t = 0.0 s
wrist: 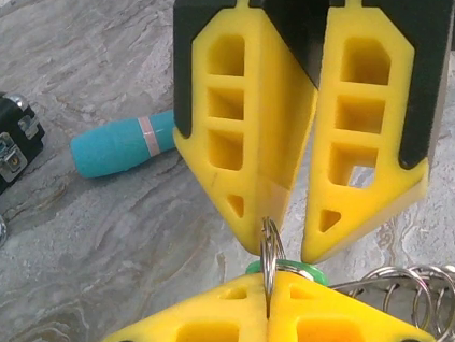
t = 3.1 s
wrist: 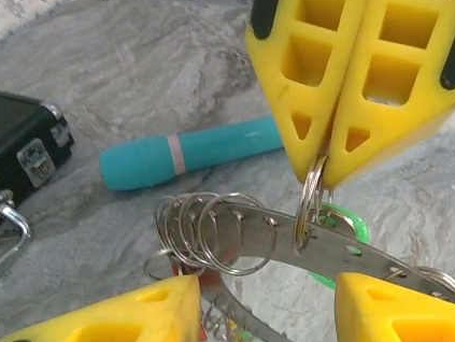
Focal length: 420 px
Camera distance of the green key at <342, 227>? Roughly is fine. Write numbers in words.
twelve centimetres
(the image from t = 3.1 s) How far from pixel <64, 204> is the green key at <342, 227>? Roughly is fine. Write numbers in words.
thirty-three centimetres
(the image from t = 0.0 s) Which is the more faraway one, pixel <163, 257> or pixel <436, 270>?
pixel <163, 257>
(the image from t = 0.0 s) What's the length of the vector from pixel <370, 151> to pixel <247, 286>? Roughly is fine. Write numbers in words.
four centimetres
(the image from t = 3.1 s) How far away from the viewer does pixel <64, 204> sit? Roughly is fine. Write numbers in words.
forty centimetres
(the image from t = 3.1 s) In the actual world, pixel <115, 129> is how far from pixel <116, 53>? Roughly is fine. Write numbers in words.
eighteen centimetres
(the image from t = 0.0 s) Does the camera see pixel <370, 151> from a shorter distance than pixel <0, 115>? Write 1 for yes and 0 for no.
1
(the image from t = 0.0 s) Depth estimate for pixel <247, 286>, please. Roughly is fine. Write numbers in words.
eight centimetres
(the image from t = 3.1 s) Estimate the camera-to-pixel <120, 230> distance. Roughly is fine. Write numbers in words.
thirty-seven centimetres
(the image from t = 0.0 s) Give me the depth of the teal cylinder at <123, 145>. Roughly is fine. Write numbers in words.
thirty-seven centimetres
